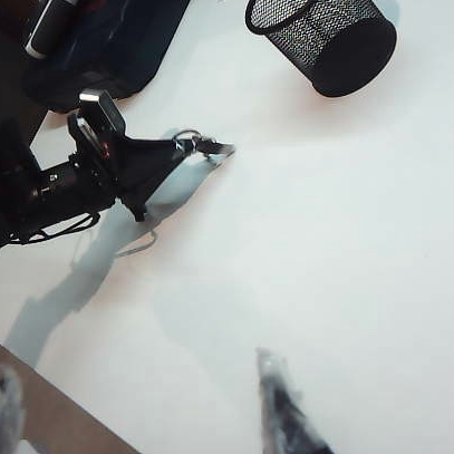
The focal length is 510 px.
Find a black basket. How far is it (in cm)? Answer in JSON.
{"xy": [308, 5], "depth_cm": 38.2}
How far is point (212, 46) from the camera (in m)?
0.680
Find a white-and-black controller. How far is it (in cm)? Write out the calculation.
Location: (50, 18)
Endpoints: (37, 6), (68, 21)
Apparent size = √((68 − 37)² + (21 − 6)²) = 34 px
Actual size ≈ 5.9 cm
Depth = focal length × actual size ÷ apparent size = 510 × 5.9 ÷ 34 = 88.5 cm
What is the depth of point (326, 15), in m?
0.397
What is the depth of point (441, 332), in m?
0.296
